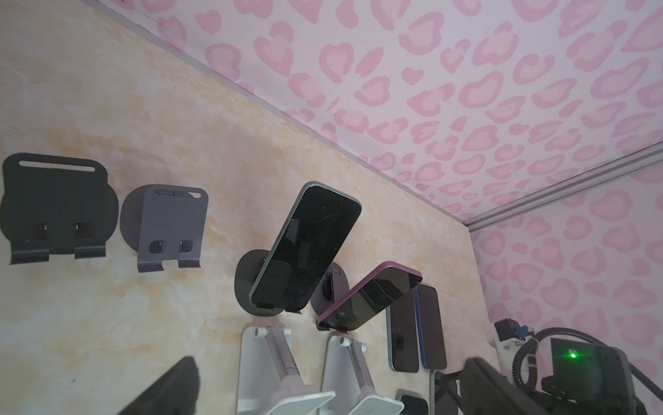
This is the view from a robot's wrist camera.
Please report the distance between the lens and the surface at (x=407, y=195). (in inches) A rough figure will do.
27 in.
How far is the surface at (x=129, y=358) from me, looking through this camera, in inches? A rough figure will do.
10 in.
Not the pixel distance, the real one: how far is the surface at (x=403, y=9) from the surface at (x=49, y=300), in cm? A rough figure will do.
51 cm.
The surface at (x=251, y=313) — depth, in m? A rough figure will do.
0.34 m.
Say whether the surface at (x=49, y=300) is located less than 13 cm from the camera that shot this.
No.
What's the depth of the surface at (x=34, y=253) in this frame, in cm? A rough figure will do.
22 cm.
